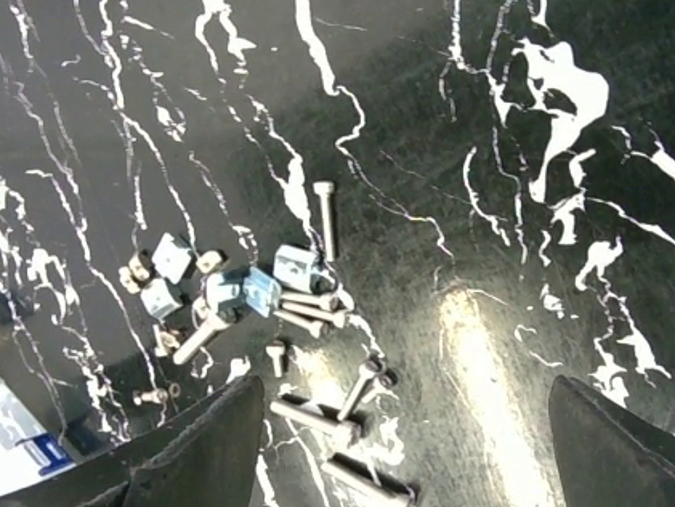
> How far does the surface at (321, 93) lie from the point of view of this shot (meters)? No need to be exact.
The depth is 0.28 meters.
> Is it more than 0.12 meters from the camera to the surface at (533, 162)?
yes
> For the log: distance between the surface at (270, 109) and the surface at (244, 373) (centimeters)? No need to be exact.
It's about 13 centimeters.
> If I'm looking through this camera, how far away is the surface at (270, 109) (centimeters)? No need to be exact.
It's roughly 29 centimeters from the lens.
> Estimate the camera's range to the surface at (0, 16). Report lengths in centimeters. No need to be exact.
Looks like 38 centimeters.
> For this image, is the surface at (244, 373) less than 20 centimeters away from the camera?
no
